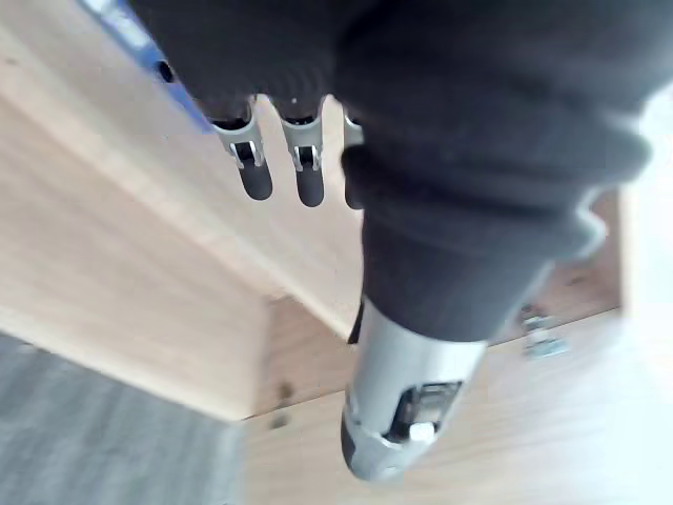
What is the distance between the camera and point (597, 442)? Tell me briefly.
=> It's 43.8 centimeters away.
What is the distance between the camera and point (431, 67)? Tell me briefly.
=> It's 6.1 centimeters away.
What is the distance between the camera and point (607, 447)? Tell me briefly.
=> It's 43.0 centimeters away.
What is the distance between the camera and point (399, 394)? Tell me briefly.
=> It's 13.0 centimeters away.
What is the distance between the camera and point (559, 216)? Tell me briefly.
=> It's 7.6 centimeters away.
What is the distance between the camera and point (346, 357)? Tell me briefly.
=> It's 70.3 centimeters away.
